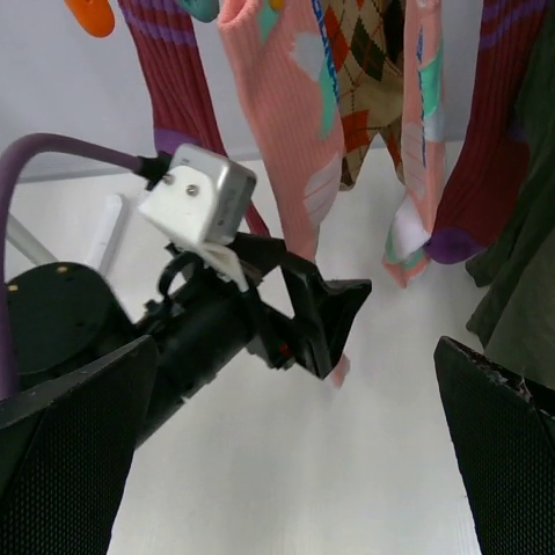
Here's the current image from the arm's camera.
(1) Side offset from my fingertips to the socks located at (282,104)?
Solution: Left 0.007 m
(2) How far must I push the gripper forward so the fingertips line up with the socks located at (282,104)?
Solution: 0.138 m
